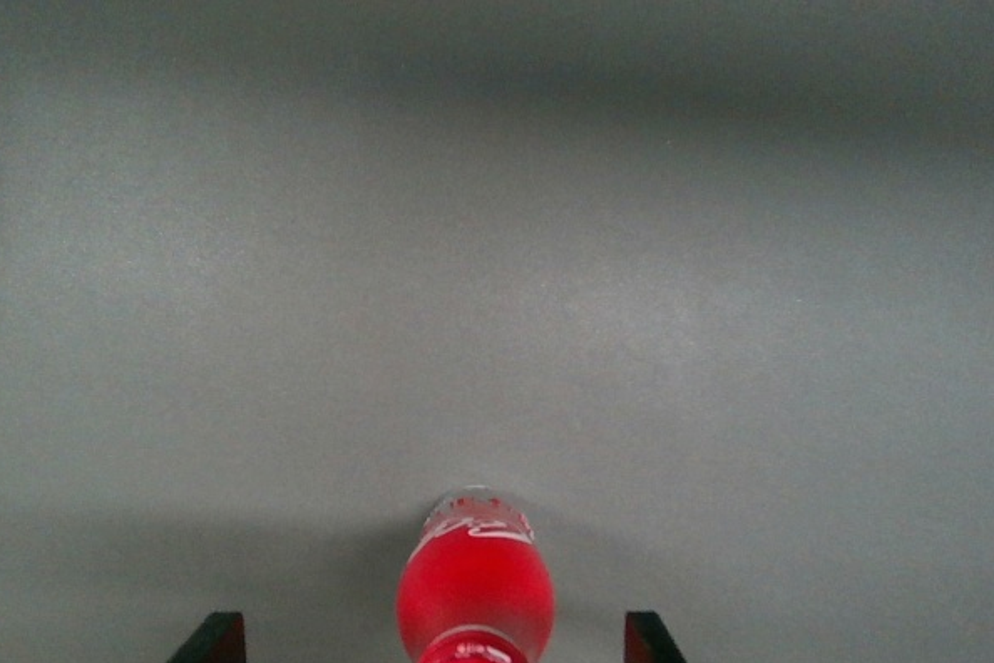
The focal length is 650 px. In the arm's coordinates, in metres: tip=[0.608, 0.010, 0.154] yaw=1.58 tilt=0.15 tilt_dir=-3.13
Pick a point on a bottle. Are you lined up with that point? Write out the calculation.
Bottle: at (476, 586)
Going straight down, the gripper lands at: (427, 624)
Error right in the image ≈ 0.012 m
Error up in the image ≈ 0.003 m
Image right, in the arm's axes = (cos(yaw), sin(yaw)) = (cos(1.58), sin(1.58)) = (-0.009, 1.000)
Image up, in the arm's axes = (-sin(yaw), cos(yaw)) = (-1.000, -0.009)
Move = error right · image right + error up · image up = 0.012 · (-0.009, 1.000) + 0.003 · (-1.000, -0.009) = (-0.003, 0.012) m
Goal = tip + move = (0.608, 0.010) + (-0.003, 0.012) = (0.605, 0.022) m
Length of the move = √((-0.003)² + 0.012²) = 0.012 m
Lined up (within 0.02 m)? 0.012 < 0.02, so yes
